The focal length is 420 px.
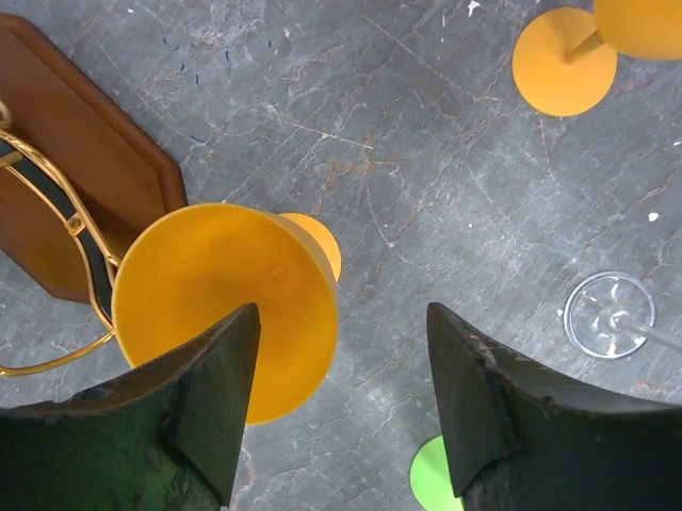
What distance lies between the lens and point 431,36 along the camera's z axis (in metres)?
0.295

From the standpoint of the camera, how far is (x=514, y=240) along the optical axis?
310 millimetres

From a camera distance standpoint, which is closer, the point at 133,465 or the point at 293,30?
the point at 133,465

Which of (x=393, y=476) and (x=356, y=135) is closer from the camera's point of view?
(x=356, y=135)

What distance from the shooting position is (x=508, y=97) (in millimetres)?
299

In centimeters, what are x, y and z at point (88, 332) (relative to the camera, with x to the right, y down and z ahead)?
(-20.3, 6.1, 32.3)

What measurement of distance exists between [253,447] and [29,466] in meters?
0.317

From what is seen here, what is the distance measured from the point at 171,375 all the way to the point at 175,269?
10.6 cm

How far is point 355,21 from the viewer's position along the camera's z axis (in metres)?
0.295

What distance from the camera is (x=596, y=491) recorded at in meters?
0.054

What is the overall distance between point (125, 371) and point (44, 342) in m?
0.068

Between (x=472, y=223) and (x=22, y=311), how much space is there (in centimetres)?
35.4

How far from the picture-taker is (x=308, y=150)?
0.305m

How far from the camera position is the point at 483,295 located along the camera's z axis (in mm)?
315

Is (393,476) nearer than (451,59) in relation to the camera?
No

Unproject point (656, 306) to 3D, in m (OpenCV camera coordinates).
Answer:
(0.236, 0.039, 0.313)

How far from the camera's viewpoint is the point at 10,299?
0.321 m
